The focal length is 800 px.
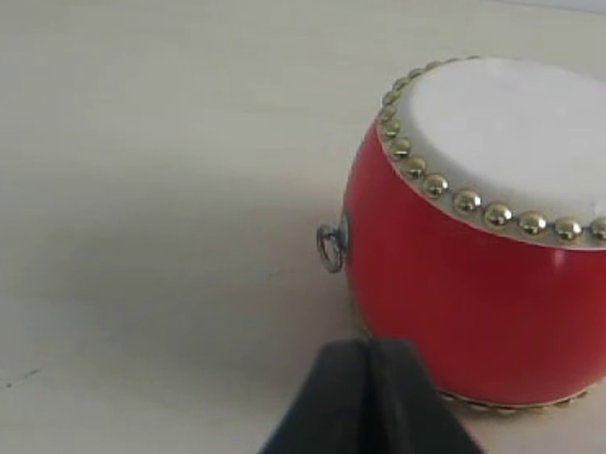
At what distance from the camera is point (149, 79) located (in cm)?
50.4

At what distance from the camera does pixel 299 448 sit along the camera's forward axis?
0.285ft

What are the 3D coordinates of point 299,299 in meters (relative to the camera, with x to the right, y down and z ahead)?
(-0.001, 0.033, 0.368)

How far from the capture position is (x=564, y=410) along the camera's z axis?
33.2 cm

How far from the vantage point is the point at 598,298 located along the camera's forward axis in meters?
0.274

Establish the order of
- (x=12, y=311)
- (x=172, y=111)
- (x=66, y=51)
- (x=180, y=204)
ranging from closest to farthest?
(x=12, y=311)
(x=180, y=204)
(x=172, y=111)
(x=66, y=51)

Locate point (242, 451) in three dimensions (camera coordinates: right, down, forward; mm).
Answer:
(-22, 83, 306)

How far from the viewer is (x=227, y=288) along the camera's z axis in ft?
1.212

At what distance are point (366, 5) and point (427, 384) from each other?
1.834 feet

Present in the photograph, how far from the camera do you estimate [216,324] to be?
1.157 feet

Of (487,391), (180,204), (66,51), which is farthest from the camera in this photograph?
(66,51)

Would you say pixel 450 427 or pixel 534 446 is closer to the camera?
pixel 450 427

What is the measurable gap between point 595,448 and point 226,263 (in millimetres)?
179

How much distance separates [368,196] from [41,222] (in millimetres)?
172

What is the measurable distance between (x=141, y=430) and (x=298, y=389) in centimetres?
6.2

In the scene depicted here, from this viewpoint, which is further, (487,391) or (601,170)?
(487,391)

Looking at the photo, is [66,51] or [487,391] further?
[66,51]

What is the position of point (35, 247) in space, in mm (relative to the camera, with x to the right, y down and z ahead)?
(-122, 9, 379)

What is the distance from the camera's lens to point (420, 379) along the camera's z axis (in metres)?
0.101

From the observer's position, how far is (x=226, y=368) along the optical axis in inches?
13.18

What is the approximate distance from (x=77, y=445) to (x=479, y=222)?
165 mm

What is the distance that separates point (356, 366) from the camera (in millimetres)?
106

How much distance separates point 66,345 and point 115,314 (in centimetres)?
2.4
